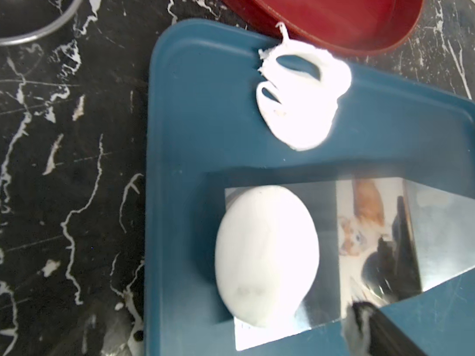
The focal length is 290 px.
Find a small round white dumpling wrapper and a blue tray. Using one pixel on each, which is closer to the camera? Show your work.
Small round white dumpling wrapper: pixel (268, 241), depth ≈ 13.0 cm
Blue tray: pixel (408, 128), depth ≈ 26.7 cm
Depths: 13.0 < 26.7
Closer: small round white dumpling wrapper
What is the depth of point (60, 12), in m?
0.146
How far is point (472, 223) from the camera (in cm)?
21.9
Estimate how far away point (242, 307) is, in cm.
12.7
